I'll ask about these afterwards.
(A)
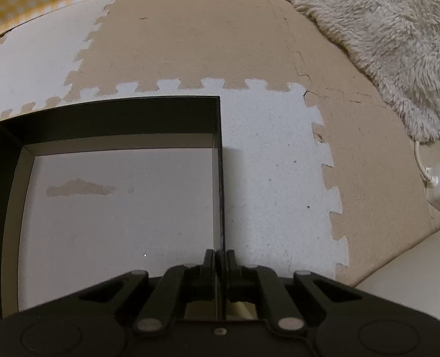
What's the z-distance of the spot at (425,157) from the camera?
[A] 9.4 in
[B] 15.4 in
A
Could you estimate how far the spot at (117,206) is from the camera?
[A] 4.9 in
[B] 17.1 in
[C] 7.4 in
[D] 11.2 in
C
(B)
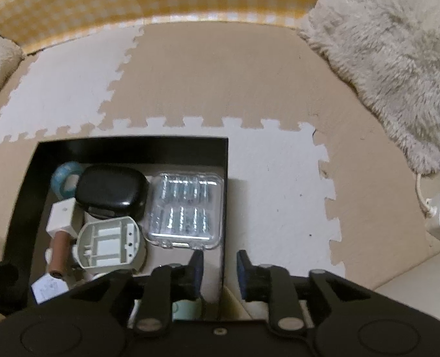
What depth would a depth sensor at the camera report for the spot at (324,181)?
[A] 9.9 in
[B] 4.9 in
A
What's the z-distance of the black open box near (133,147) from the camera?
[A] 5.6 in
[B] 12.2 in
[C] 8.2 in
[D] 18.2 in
C
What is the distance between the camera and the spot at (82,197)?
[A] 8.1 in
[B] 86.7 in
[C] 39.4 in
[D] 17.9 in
A
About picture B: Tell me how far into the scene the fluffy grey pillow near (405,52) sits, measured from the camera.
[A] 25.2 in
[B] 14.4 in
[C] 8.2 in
C
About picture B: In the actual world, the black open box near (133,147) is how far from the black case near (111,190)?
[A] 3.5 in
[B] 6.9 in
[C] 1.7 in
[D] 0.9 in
C
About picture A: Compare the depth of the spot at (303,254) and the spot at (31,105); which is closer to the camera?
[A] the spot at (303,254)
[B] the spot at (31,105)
A
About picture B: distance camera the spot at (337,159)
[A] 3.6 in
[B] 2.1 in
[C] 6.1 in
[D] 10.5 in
D
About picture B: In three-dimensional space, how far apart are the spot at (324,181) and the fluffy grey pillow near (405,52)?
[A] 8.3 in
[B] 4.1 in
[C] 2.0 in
A
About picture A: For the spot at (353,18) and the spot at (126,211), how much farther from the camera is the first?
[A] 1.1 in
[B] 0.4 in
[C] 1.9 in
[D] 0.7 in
C
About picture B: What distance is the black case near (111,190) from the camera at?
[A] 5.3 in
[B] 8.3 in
B
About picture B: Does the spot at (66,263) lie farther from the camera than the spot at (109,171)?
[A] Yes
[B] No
B
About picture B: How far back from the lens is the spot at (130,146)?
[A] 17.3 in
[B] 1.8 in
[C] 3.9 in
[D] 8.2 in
D
